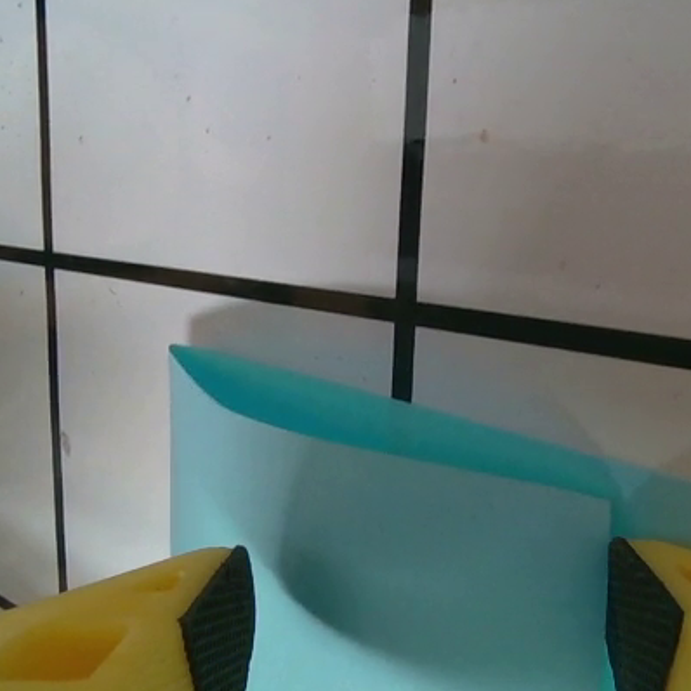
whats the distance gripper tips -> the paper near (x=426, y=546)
Right now, the paper is 1.4 cm from the gripper tips.

